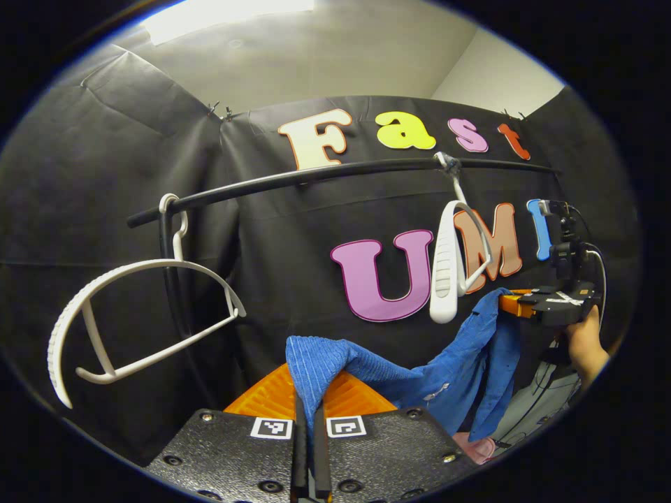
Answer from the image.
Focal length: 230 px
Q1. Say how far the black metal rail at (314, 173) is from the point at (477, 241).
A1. 64.5 cm

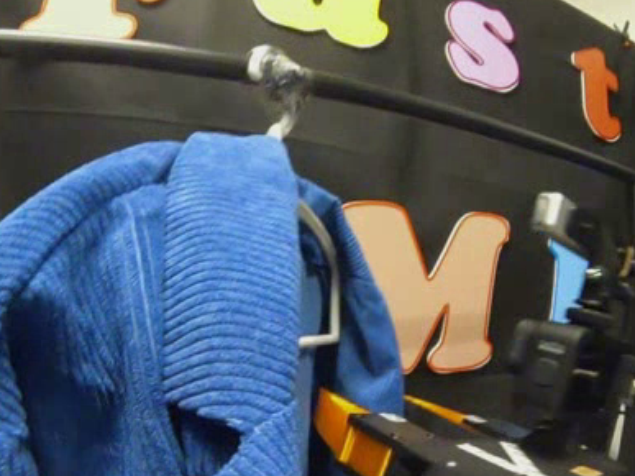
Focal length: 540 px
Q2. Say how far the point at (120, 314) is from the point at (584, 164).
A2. 46.0 cm

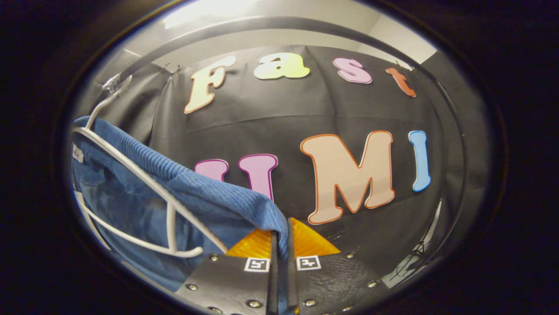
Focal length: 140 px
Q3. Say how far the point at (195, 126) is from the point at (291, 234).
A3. 53.9 cm

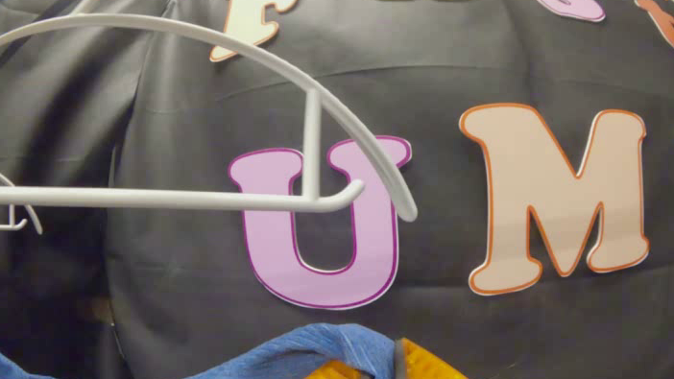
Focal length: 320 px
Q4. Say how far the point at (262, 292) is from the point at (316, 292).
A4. 9.8 cm

